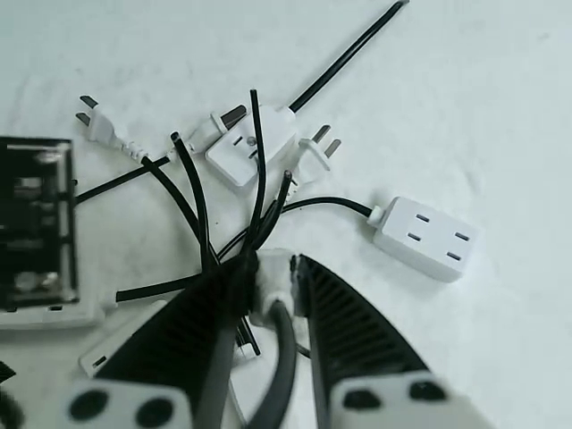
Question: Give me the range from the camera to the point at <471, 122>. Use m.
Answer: 0.245

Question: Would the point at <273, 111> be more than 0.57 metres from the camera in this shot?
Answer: no

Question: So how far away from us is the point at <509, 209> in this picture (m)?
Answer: 0.229

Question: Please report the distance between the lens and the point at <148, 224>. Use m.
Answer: 0.229

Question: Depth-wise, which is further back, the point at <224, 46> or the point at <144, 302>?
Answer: point at <224, 46>

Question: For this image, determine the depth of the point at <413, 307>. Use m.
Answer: 0.213

